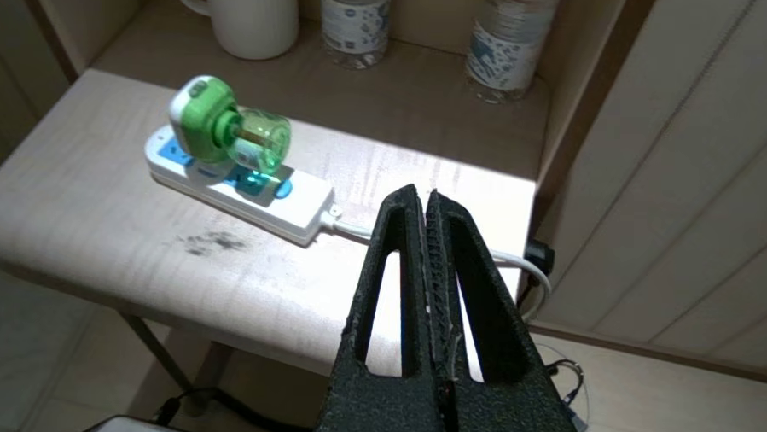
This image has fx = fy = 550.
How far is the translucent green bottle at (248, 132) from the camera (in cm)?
39.3
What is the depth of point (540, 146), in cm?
52.7
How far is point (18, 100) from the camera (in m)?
0.824
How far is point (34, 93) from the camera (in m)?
0.796
